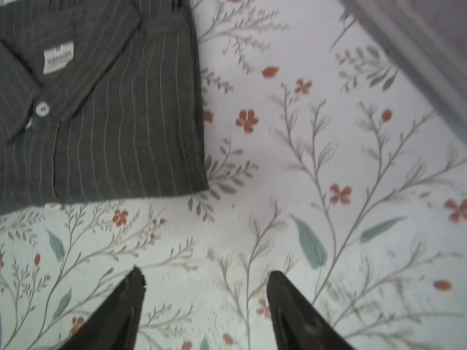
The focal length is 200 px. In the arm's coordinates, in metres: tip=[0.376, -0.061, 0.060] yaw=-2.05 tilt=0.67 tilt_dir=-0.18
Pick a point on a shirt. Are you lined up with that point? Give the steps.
Shirt: pixel (88, 131)
Spot straight below the gripper: (222, 257)
Error right in the image ≈ -0.105 m
Error up in the image ≈ 0.090 m
Image right, in the arm's axes = (cos(yaw), sin(yaw)) = (cos(-2.05), sin(-2.05)) = (-0.461, -0.887)
Image up, in the arm's axes = (-sin(yaw), cos(yaw)) = (0.887, -0.461)
Move = error right · image right + error up · image up = -0.105 · (-0.461, -0.887) + 0.090 · (0.887, -0.461) = (0.128, 0.052) m
New position = tip + move = (0.376, -0.061) + (0.128, 0.052) = (0.504, -0.009) m
Length of the move = √(0.128² + 0.052²) = 0.138 m
Lined up (within 0.02 m)? 0.138 ≥ 0.02, so no
